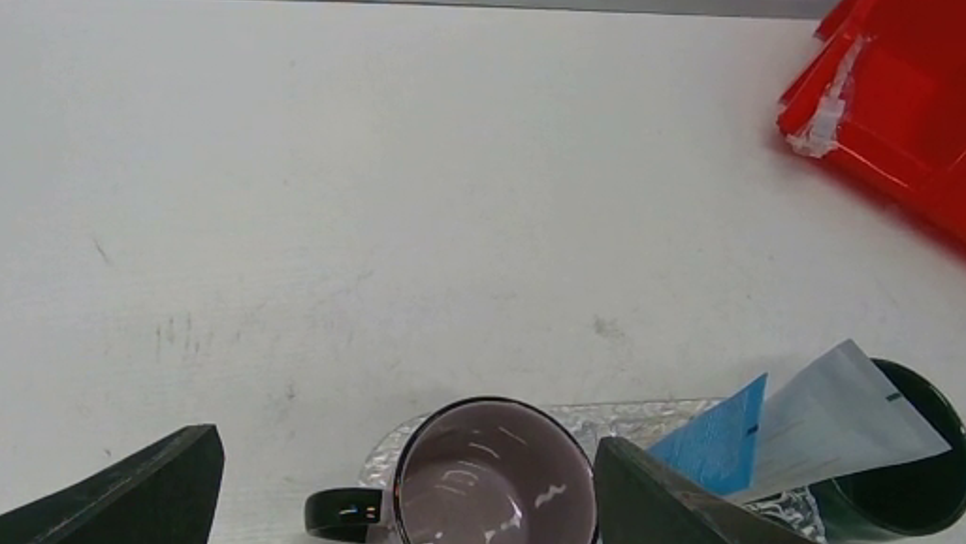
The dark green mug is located thirty-five centimetres from the end effector's fingertips.
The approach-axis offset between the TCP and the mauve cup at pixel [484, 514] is ten centimetres.
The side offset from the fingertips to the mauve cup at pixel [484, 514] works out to three centimetres to the right.
